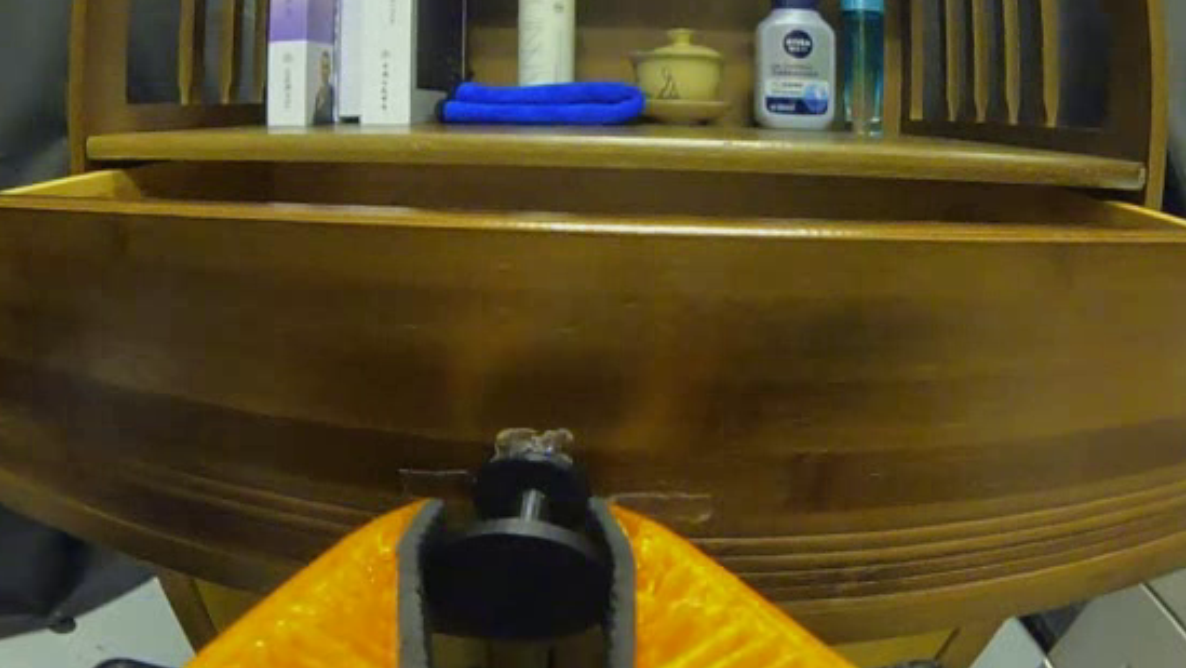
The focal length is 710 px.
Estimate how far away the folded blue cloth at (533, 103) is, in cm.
48.6
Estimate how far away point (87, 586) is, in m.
0.72
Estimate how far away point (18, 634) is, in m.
0.63
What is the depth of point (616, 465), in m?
0.16
